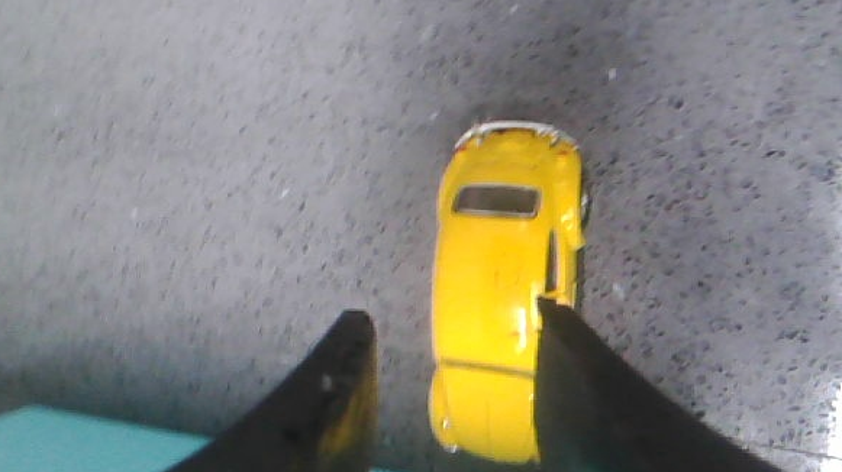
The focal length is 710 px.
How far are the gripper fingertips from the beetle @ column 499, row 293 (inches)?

3.5 in

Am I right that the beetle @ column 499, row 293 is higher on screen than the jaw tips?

yes

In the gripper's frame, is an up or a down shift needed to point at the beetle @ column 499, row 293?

down

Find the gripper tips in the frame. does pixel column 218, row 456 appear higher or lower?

lower

